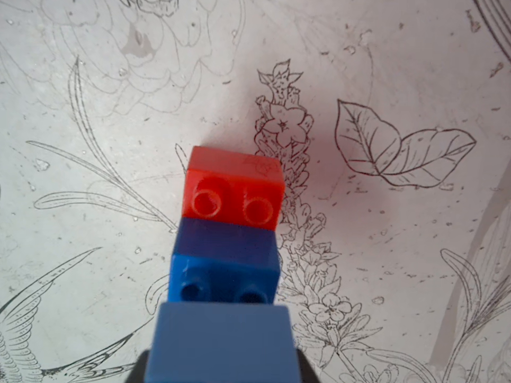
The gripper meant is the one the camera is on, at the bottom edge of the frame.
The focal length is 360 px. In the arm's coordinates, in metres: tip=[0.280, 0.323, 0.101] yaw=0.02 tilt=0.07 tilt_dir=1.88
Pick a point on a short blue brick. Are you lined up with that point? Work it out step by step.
Short blue brick: pixel (224, 265)
Spot straight below the gripper: (223, 372)
Offset right in the picture: about -0.001 m
Offset up in the picture: about 0.021 m
Picture right, in the arm's axes = (cos(yaw), sin(yaw)) = (cos(0.02), sin(0.02)) = (1.000, 0.020)
Picture up, in the arm's axes = (-sin(yaw), cos(yaw)) = (-0.020, 1.000)
Move = offset right * picture right + offset up * picture up = -0.001 * (1.000, 0.020) + 0.021 * (-0.020, 1.000) = (-0.001, 0.021) m
New position = tip + move = (0.280, 0.323) + (-0.001, 0.021) = (0.279, 0.344) m
Length of the move = sqrt((-0.001)^2 + 0.021^2) = 0.021 m
Lined up (within 0.02 m)? 0.021 >= 0.02, so no
